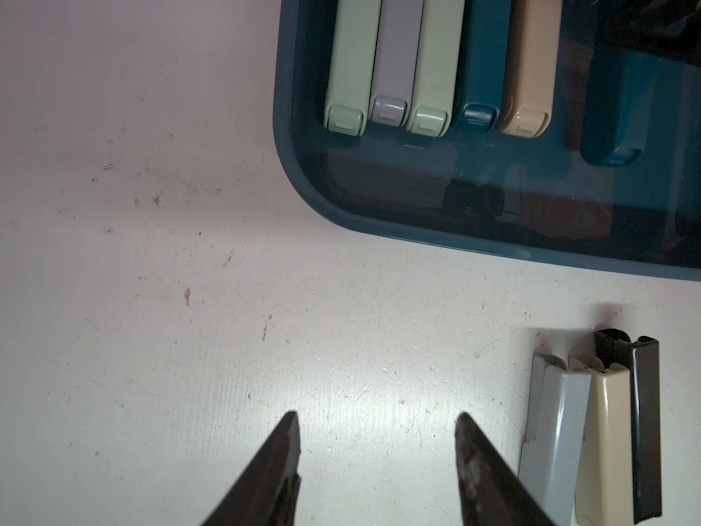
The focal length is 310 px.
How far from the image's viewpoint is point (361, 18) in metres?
0.198

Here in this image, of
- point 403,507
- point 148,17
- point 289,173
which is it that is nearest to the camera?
point 289,173

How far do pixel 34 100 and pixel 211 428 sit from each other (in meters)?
0.227

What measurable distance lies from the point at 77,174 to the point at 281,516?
0.757 ft

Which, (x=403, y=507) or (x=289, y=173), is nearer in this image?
(x=289, y=173)

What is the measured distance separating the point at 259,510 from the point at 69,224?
0.225 metres

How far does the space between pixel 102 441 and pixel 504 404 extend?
0.286 m

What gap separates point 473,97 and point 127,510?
344 mm

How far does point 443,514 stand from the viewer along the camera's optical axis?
9.68 inches

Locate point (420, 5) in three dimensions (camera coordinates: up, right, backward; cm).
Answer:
(15.9, 4.6, -19.9)

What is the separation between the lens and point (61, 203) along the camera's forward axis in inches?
8.35

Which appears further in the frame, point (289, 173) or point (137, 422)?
point (137, 422)

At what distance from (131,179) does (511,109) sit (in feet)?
0.847

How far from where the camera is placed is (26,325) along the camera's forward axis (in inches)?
8.41

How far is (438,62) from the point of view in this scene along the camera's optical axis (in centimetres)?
20.0

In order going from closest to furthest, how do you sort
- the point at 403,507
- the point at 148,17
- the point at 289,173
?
the point at 289,173, the point at 148,17, the point at 403,507

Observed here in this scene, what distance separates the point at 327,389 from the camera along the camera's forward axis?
0.766 ft

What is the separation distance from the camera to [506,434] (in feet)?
0.813

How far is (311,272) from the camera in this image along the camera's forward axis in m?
0.228

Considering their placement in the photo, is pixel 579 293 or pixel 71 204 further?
pixel 579 293

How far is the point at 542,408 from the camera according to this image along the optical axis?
228mm

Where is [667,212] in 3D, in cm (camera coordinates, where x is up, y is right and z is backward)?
(4.1, 27.6, -25.2)

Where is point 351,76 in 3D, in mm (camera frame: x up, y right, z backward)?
(112, 1, -198)
